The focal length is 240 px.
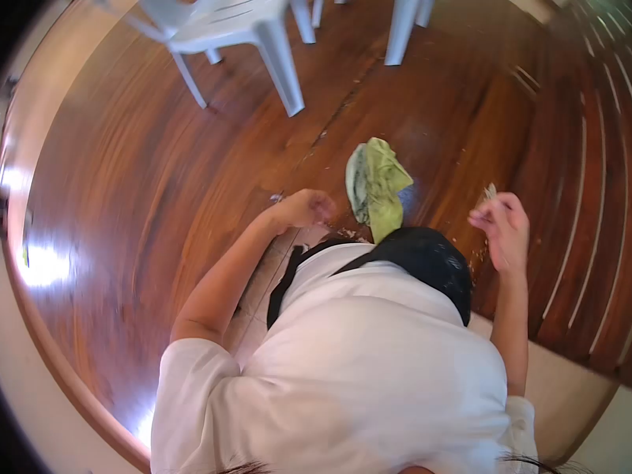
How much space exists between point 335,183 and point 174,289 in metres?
0.75

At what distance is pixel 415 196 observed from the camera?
2.614 ft

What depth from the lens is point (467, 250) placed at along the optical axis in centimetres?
78.6

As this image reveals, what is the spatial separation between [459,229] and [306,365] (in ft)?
2.75

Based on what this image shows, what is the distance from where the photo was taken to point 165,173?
2.799ft

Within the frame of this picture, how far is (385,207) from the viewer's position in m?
0.77

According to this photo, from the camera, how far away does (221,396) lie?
15.3cm

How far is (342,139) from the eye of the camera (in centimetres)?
80.9

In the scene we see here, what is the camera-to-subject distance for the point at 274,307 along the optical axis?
36.7 centimetres

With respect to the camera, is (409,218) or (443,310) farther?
(409,218)

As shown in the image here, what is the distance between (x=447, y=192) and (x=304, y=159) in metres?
0.54

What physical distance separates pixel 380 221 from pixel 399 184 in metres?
0.15

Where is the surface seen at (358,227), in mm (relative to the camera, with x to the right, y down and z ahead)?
(140, -30, 798)

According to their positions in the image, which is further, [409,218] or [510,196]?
[409,218]

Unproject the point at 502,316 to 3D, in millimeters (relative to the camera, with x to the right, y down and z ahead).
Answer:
(279, 123, 274)

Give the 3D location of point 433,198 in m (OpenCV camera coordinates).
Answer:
(0.419, -0.141, 0.794)

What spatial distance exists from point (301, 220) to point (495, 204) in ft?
1.01

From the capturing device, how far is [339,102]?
81.8cm

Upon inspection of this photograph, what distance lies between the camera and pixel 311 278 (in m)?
0.39

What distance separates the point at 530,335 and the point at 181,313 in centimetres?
72.5
